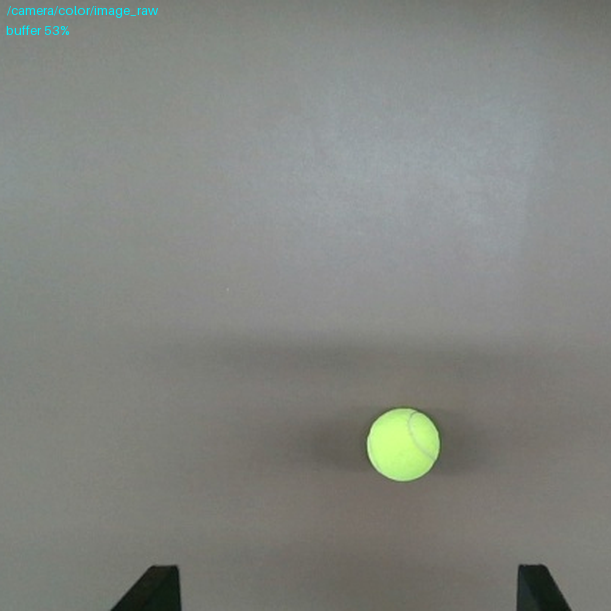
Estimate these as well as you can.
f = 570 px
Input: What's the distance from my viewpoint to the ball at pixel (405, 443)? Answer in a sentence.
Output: It's about 47.3 centimeters away.
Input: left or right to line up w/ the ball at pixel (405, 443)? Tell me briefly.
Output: Hmm, right.
